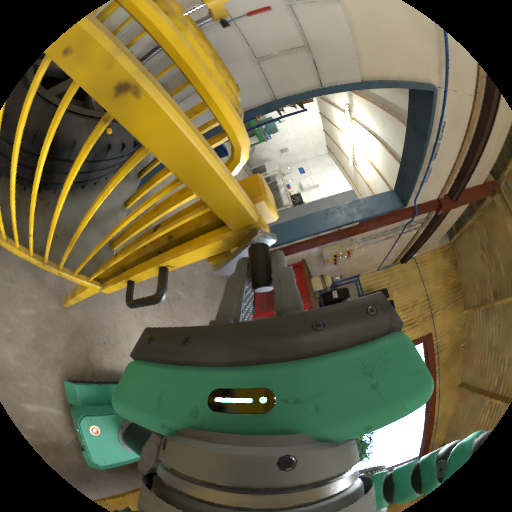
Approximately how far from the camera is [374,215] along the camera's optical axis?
137.0 centimetres

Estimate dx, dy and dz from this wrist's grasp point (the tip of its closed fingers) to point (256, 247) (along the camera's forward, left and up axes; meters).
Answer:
(-0.015, 0.005, 0.013)

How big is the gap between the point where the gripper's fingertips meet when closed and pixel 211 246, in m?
0.048

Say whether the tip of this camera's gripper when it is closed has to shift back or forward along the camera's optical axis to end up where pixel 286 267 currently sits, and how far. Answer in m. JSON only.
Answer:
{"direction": "back", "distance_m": 0.035}

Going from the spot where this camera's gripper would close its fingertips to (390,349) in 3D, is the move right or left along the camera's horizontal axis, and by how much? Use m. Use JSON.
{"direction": "right", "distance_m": 0.034}

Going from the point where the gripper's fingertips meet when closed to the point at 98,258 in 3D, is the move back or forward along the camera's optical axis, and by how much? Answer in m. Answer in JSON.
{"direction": "forward", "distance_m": 0.106}

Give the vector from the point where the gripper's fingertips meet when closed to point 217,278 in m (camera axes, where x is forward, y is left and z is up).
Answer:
(1.710, 0.418, -0.234)

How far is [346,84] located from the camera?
440mm

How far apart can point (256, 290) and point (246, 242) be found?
0.132ft

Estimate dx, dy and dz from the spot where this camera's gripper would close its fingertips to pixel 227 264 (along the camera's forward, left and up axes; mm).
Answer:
(19, 33, -2)

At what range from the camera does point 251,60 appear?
37.7 centimetres

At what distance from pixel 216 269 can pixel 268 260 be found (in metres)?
0.075

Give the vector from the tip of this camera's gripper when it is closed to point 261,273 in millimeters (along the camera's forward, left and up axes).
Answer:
(-25, 1, -6)

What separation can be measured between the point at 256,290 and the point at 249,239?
0.134ft

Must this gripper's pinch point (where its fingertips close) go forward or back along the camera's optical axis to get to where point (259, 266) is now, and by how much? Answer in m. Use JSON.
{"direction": "back", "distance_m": 0.022}

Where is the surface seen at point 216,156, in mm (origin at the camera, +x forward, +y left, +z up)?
(85, 22, 54)

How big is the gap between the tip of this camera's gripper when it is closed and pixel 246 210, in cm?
5.2

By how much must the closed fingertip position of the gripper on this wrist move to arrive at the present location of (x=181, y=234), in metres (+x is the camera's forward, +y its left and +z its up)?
(0.008, 0.077, 0.028)

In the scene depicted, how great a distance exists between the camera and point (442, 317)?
2.073 meters

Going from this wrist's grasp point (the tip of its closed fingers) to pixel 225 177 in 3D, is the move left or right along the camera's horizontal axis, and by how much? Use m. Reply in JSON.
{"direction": "left", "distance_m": 0.023}
